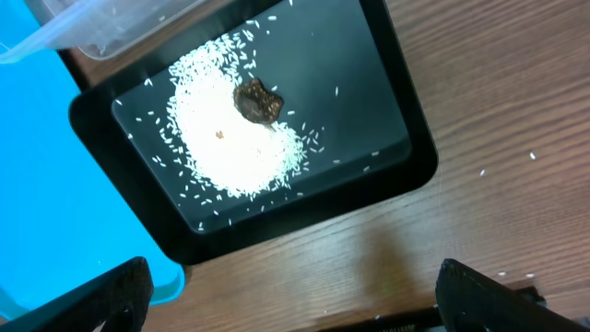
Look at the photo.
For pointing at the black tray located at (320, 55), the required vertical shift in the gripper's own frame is up.
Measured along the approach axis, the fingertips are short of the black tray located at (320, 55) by 19.2 cm.
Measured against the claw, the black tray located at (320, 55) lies right.
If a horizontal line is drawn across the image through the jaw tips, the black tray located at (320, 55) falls above it.
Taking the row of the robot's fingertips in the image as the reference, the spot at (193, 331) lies below it.
